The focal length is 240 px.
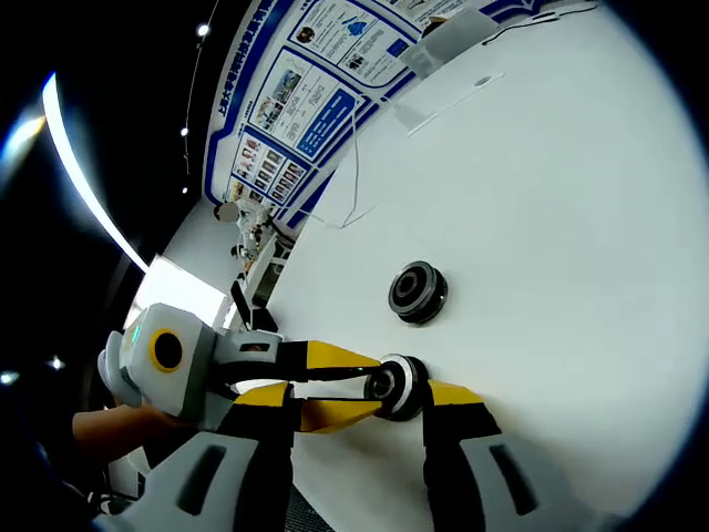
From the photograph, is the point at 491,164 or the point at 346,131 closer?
the point at 491,164

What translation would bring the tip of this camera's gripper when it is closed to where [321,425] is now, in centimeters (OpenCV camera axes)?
(-2.5, 2.2, -1.5)

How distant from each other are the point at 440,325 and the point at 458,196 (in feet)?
0.404

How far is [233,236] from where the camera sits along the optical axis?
3919mm

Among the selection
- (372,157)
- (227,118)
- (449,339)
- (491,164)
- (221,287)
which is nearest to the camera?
(449,339)

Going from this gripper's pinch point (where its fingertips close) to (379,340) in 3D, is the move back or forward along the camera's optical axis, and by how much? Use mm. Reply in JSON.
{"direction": "forward", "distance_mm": 61}

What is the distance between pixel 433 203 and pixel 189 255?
4.520m

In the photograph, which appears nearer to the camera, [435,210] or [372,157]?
[435,210]

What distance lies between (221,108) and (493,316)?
10.890 feet

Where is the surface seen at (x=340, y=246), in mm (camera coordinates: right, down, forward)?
(-30, -46, 383)

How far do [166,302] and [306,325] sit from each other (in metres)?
4.268

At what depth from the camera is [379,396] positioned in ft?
0.409

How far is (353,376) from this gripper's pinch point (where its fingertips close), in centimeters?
1.4

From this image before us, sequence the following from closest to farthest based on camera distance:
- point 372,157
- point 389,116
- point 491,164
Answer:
point 491,164, point 372,157, point 389,116

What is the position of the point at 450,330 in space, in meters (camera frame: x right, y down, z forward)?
(0.057, 0.035, 0.136)

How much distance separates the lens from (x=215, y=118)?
2.113 meters

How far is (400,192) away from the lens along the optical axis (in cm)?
30.2

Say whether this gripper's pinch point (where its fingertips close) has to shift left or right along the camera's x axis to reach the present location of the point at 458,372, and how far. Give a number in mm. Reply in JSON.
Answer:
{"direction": "right", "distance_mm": 52}

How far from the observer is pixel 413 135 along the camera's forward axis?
0.388 m

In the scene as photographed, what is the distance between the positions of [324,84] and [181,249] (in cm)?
365.4

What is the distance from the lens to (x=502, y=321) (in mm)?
109

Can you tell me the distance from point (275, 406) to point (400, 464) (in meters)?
0.089

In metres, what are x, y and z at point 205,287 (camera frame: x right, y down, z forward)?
(-2.716, 0.228, 3.512)

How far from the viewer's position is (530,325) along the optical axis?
3.69 inches

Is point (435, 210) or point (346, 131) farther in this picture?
point (346, 131)

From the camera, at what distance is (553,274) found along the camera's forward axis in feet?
0.305

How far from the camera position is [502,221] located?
0.459 ft
